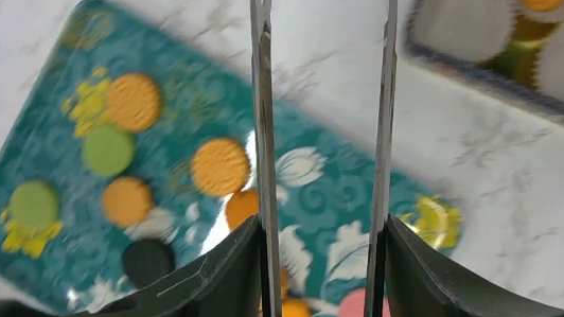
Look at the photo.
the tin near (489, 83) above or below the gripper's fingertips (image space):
above
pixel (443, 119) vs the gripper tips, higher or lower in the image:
higher
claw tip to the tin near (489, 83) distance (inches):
8
